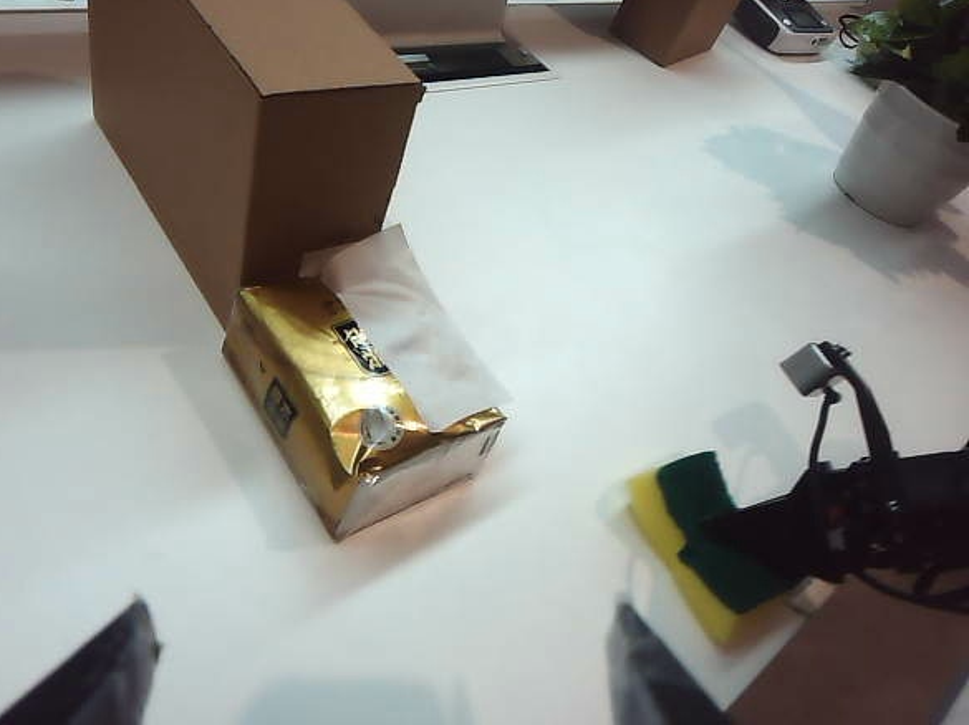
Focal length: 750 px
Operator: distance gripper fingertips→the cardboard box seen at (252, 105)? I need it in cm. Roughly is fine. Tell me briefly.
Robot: Around 30 cm, I'd say.
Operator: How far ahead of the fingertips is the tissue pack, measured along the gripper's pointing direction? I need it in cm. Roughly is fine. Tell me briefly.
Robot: It's 23 cm.
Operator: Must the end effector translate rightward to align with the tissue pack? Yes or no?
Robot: no
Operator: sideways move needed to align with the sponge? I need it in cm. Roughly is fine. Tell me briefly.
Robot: Looks like 17 cm to the right.
